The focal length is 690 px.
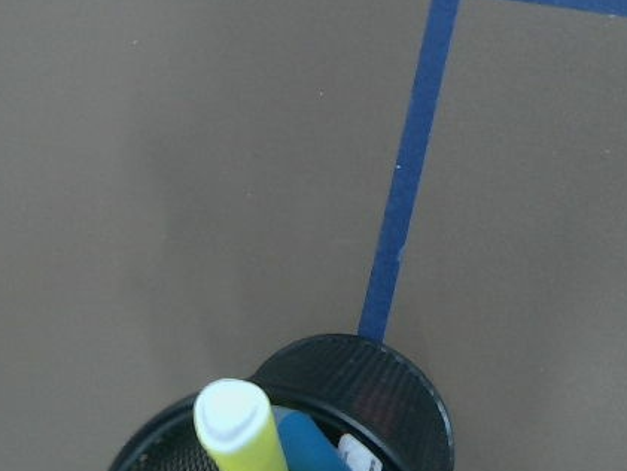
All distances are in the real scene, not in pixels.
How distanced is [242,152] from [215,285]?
0.172 feet

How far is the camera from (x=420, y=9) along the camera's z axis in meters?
0.247

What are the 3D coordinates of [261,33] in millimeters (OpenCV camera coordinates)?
(-20, -78, 262)

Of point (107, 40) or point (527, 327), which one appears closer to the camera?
point (527, 327)

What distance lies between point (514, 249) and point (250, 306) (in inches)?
3.96

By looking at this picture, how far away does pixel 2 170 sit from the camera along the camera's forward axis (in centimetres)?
29.0

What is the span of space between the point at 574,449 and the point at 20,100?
0.834 feet

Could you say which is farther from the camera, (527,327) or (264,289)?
(264,289)

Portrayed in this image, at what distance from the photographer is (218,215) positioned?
268 mm

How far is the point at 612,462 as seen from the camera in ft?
0.778

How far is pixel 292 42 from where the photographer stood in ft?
0.850

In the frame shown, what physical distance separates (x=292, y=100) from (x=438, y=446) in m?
0.134

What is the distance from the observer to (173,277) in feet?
0.896

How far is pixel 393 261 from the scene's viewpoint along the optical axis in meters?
0.253

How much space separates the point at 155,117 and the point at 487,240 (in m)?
0.137

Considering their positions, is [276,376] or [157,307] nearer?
[276,376]

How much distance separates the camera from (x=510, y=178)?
9.52 inches

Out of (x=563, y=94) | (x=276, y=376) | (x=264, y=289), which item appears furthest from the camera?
(x=264, y=289)

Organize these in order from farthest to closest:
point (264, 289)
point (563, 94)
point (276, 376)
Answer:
point (264, 289) > point (563, 94) > point (276, 376)

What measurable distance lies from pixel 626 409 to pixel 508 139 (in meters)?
0.102

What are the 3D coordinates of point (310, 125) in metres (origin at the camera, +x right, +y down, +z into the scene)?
(-0.001, -0.041, 0.258)

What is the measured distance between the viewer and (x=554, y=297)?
0.240 meters

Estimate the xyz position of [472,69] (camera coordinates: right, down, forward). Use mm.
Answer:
(57, -60, 244)
